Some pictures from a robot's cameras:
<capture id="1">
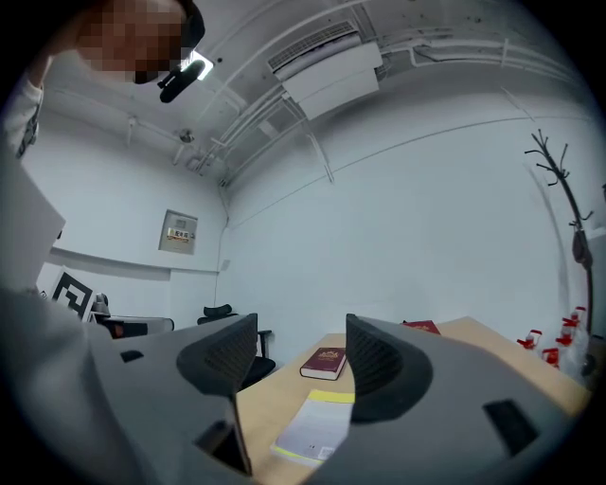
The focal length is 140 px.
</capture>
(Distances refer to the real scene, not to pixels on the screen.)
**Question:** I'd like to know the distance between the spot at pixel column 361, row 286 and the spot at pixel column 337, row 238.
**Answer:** approx. 0.407 meters

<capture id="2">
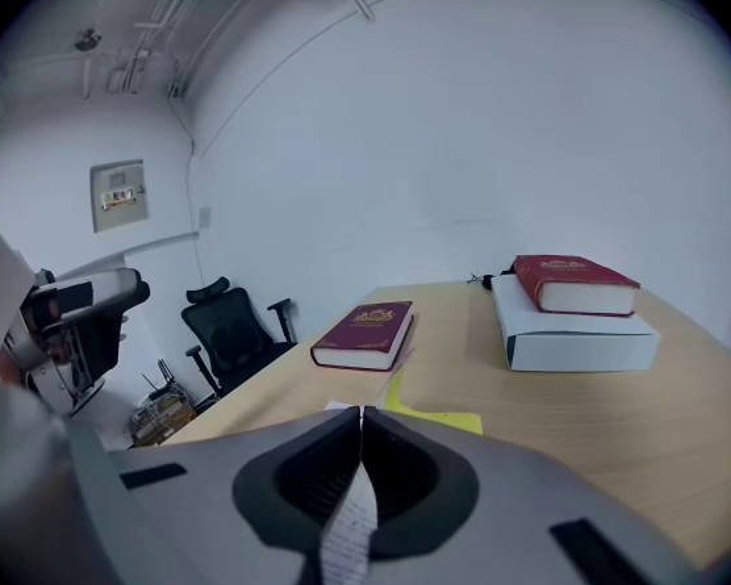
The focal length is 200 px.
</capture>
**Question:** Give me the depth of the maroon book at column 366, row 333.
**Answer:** approx. 0.367 meters

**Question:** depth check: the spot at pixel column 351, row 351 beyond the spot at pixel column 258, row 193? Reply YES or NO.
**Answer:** NO

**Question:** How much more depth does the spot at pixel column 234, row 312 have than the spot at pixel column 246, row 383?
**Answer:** approx. 0.968 meters

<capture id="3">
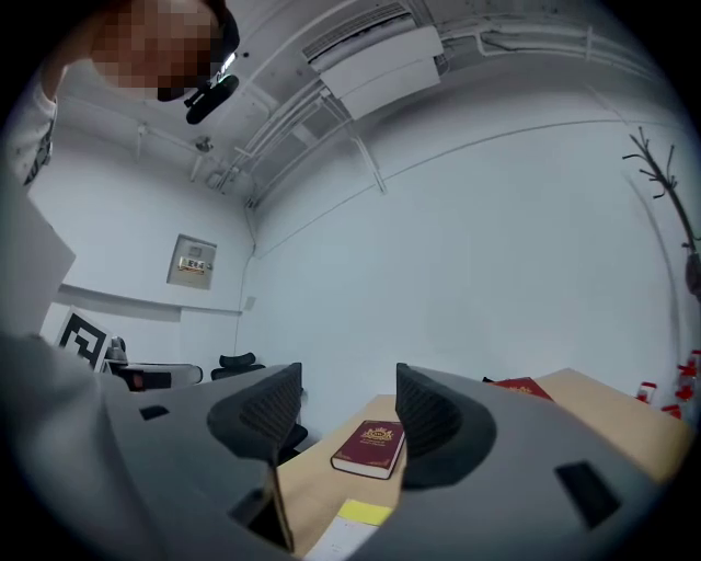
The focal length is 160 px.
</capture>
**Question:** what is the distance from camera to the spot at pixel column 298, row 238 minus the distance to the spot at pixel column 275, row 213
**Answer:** approx. -0.375 meters

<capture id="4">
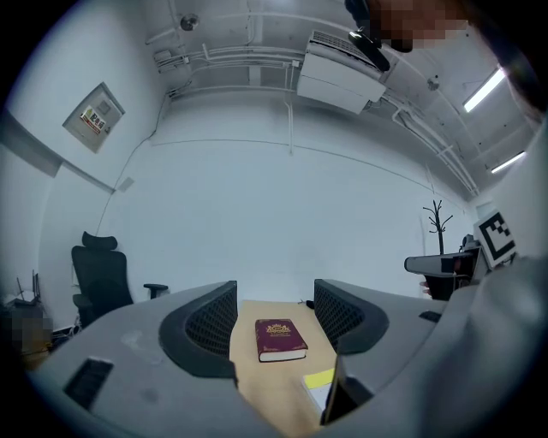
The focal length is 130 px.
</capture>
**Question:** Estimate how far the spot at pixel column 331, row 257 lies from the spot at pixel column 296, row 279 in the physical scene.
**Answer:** approx. 0.320 meters

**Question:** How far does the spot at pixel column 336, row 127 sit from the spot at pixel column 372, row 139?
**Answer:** approx. 0.580 meters

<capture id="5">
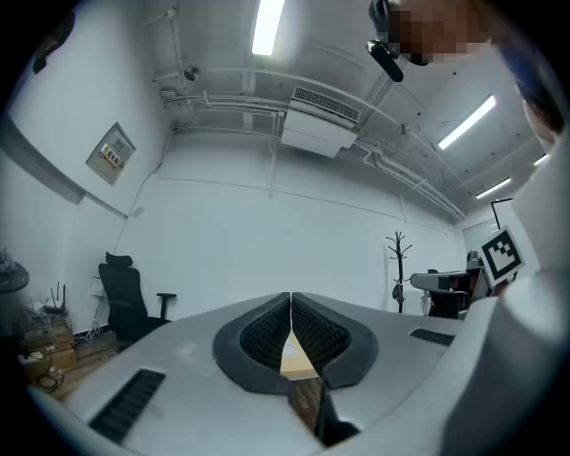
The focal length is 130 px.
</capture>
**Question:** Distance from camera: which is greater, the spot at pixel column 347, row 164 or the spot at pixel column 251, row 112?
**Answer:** the spot at pixel column 347, row 164

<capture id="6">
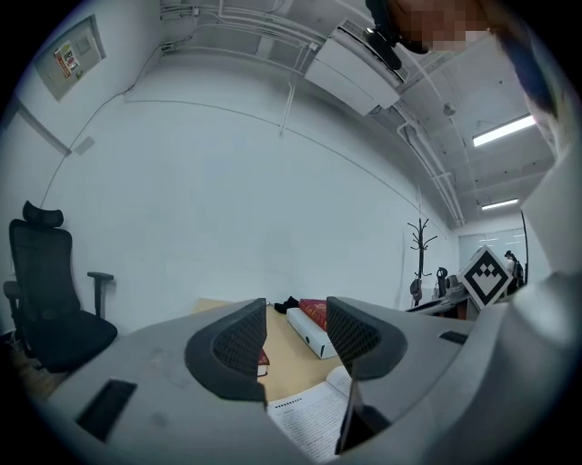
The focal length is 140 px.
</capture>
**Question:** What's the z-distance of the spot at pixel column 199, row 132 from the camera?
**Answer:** approx. 0.727 meters

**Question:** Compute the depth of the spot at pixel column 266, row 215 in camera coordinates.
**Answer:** approx. 0.867 meters

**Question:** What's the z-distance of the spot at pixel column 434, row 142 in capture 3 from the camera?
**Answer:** approx. 0.889 meters

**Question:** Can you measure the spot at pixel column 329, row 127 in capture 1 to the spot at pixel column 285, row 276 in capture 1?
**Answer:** approx. 1.718 meters

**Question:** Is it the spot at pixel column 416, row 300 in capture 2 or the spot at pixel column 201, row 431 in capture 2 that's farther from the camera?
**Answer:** the spot at pixel column 416, row 300 in capture 2

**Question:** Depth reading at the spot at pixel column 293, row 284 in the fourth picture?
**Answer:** approx. 0.869 meters

